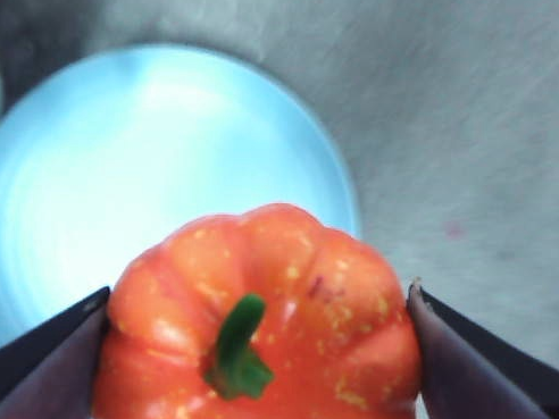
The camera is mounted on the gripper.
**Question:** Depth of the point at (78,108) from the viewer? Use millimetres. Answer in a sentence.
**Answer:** The point at (78,108) lies at roughly 262 millimetres from the camera.

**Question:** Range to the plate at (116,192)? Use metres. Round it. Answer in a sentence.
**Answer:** The camera sees the plate at (116,192) at a depth of 0.28 metres.

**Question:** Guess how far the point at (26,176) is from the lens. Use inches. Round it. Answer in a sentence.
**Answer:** The camera is separated from the point at (26,176) by 10 inches.

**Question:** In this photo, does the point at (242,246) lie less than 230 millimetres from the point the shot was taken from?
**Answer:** Yep

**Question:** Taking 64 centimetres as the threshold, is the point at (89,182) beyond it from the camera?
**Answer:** Nope

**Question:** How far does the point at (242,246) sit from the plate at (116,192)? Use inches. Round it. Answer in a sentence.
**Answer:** In the real scene, the plate at (116,192) and the point at (242,246) are separated by 7 inches, point to point.

